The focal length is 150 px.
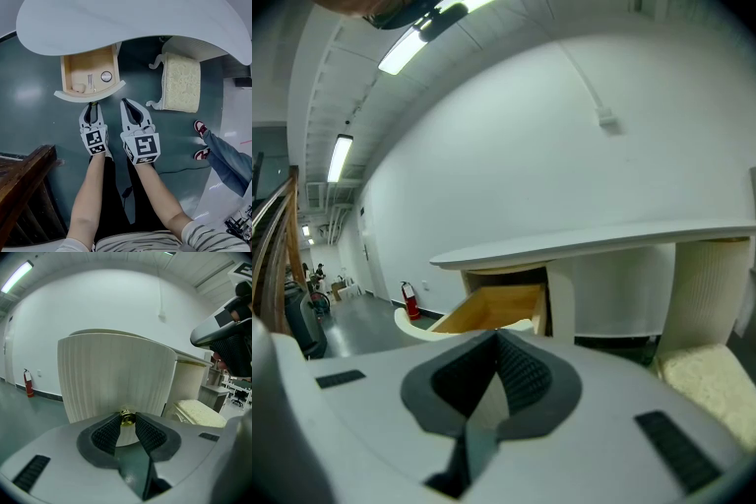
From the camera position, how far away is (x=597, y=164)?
2.036 ft

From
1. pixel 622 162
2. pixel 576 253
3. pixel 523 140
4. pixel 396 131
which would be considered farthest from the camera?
pixel 396 131

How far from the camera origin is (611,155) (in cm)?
57.9

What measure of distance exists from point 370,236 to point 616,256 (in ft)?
10.392

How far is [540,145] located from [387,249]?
214.3 cm

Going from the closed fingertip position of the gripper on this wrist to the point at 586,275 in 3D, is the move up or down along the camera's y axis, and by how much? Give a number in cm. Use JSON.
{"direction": "down", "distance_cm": 7.0}

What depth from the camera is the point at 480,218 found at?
972mm

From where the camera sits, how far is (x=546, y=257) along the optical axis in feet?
0.855

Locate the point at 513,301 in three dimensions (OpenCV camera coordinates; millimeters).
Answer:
(28, 148, 427)

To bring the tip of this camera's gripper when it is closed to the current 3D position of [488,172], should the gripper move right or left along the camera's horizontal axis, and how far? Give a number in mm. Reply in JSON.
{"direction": "left", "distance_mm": 85}

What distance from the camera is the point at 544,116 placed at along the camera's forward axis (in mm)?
671

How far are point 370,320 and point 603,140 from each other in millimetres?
3004

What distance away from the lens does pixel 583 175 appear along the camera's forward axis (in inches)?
26.17

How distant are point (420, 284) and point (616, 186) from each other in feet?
5.934

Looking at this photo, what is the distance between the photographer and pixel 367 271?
242.5 centimetres

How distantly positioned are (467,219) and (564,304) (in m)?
0.850

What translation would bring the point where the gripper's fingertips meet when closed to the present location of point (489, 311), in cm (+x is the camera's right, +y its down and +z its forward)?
(-3.5, 14.1, 35.6)

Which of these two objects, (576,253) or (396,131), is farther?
(396,131)

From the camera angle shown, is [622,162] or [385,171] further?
[385,171]

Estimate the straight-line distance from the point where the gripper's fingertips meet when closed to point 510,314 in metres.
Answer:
0.360

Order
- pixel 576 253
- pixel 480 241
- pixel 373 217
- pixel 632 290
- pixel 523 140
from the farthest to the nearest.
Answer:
pixel 373 217, pixel 480 241, pixel 523 140, pixel 632 290, pixel 576 253

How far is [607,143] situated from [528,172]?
0.455 m

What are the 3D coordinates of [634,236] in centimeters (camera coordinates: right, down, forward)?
(23.9, -3.0, 22.2)

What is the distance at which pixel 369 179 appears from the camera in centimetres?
179.2

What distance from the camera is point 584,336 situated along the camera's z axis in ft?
2.631

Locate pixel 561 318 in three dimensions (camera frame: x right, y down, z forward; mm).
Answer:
(167, 191, 393)
